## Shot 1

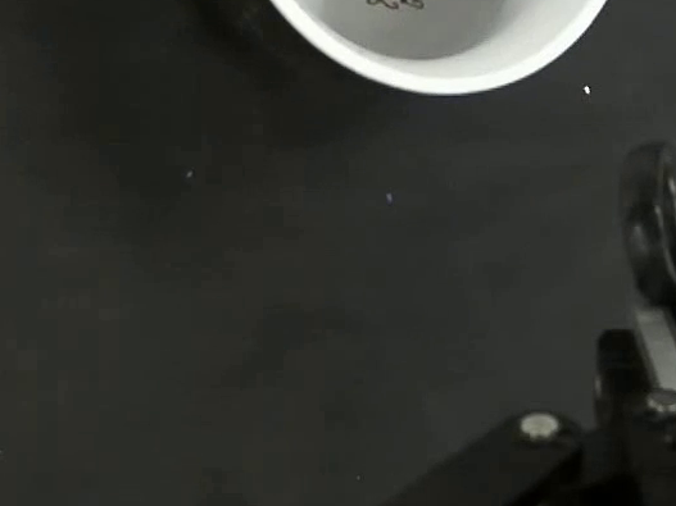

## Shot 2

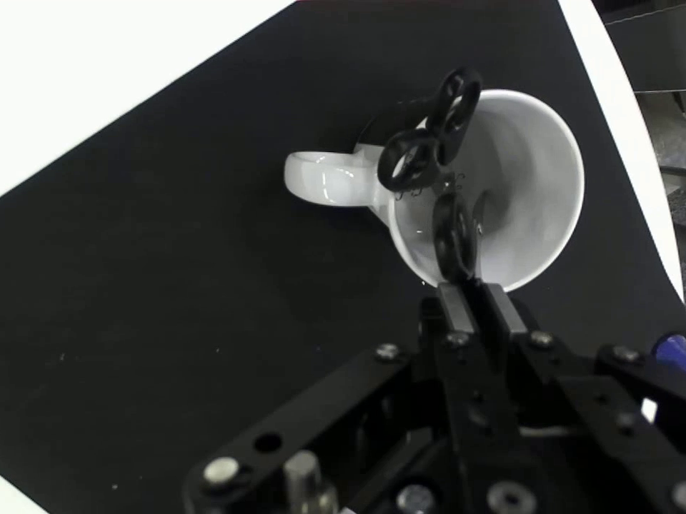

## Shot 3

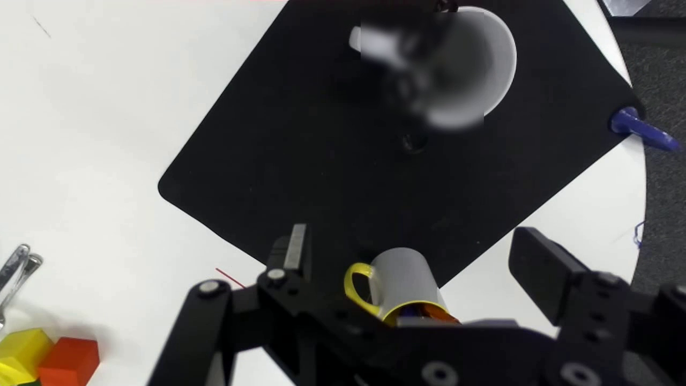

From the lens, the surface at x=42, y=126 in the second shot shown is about 26.0 centimeters away.
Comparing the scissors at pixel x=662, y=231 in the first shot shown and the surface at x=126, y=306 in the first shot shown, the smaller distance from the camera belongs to the scissors at pixel x=662, y=231 in the first shot shown.
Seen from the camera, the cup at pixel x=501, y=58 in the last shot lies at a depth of 29.2 centimeters.
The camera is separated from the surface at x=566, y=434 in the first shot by 11.7 centimeters.
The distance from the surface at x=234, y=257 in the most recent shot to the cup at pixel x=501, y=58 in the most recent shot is 36.9 centimeters.
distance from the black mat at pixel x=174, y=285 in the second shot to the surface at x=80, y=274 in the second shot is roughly 4.9 centimeters
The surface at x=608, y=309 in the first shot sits 31.4 centimeters from the camera.
